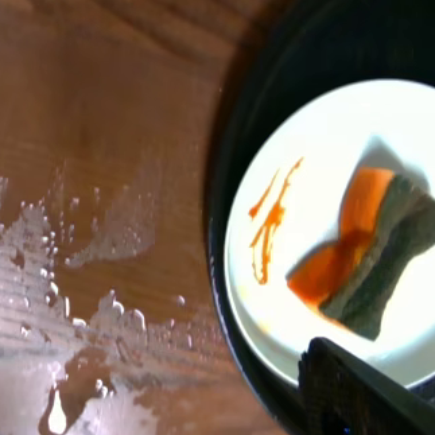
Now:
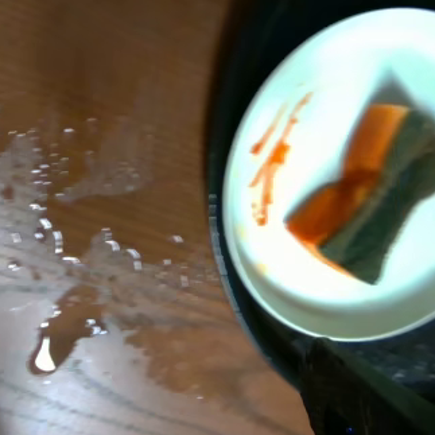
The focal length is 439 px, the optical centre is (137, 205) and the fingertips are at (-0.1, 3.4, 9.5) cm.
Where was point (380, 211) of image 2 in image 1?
[375, 269]
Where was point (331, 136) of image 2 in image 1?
[325, 199]
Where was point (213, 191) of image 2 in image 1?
[213, 254]
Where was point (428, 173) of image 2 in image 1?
[418, 230]
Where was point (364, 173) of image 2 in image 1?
[360, 234]
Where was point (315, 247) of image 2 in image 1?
[315, 305]
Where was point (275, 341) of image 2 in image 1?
[280, 398]
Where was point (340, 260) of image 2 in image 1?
[339, 317]
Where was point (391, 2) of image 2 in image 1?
[375, 74]
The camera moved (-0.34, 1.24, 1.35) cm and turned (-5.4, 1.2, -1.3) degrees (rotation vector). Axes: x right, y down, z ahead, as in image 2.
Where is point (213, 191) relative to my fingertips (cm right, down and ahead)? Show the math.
Same point in image 1: (213, 254)
Lens distortion: small
With the camera's turn undone = (213, 254) rotated by (5.4, -1.2, 1.3) degrees = (202, 214)
Shift in y = 214 - 191 = 23 px
Pixels from centre = 214 - 205 = 9 px
Depth = (focal length * move down - pixels from centre * move ahead) / shift = (439 * 1.24 - 9 * 1.35) / 23 = (544.36 - 12.15) / 23 = 532.21 / 23 = 23.1 cm
Right of the camera = (x - centre x) * depth / focal length = (213 - 137) * 23.1 / 439 = 4.0 cm
Down from the camera = (y - centre y) * depth / focal length = (191 - 205) * 23.1 / 439 = -0.7 cm
Offset = (right, down, depth) - fingertips = (4.0, -0.7, 23.1) - (-0.1, 3.4, 9.5) = (4.1, -4.1, 13.6) cm
Would the fingertips close on that exact spot? no
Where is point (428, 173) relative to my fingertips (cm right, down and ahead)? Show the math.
Same point in image 1: (418, 230)
Lens distortion: small
With the camera's turn undone = (418, 230) rotated by (5.4, -1.2, 1.3) degrees = (405, 195)
Shift in x = 405 - 428 = -23 px
Pixels from centre = 405 - 137 = 268 px
Depth = (focal length * move right - pixels from centre * move ahead) / shift = (439 * (-0.34) - 268 * 1.35) / (-23) = (-149.26 - 361.8) / (-23) = -511.06 / (-23) = 22.2 cm
Right of the camera ≈ 14.9 cm
Down from the camera ≈ -1.7 cm
Offset = (right, down, depth) - fingertips = (14.9, -1.7, 22.2) - (-0.1, 3.4, 9.5) = (15.0, -5.1, 12.7) cm
Would the fingertips close on that exact spot? no
